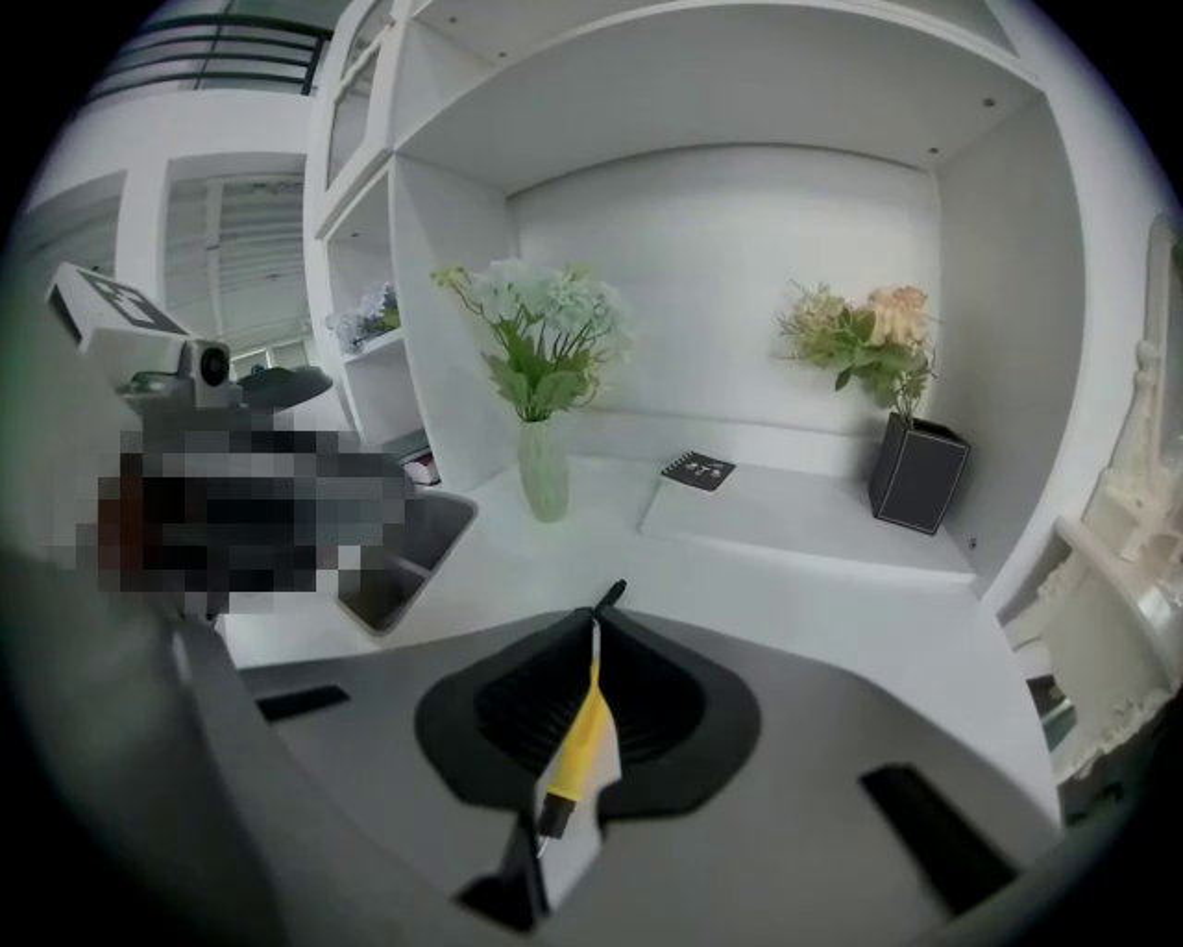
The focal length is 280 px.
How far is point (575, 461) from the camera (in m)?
0.52
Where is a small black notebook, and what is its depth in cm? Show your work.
Position in the image: (703, 470)
Edge pixels: (669, 462), (726, 480)
Size in the image = sqrt((726 - 669)**2 + (480 - 462)**2) = 60 px
True size ~ 8.5 cm
Depth = focal length * true size / size in the image = 280 * 8.5 / 60 = 39.7 cm
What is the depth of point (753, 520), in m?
0.29
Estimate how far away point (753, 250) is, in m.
0.30
